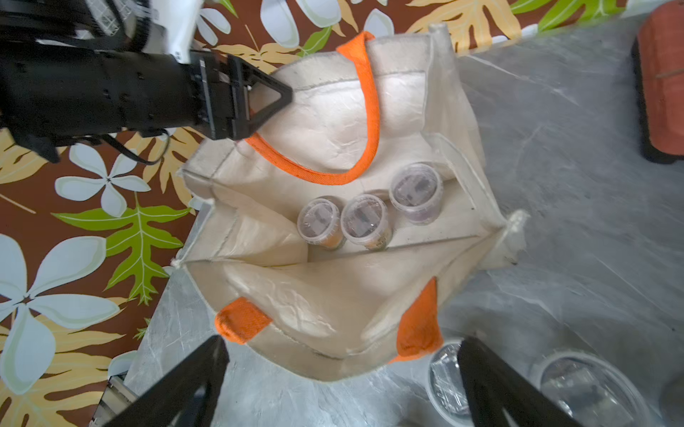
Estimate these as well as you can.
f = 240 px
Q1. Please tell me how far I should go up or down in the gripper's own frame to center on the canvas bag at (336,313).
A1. It's 0.111 m down in the gripper's frame.

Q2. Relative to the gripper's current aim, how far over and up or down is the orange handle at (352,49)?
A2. Slide 0.008 m right and 0.111 m up.

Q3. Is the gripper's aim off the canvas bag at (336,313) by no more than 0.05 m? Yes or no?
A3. no

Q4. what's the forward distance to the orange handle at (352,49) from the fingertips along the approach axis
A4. Around 0.166 m forward.

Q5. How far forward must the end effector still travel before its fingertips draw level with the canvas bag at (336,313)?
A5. 0.117 m or so.

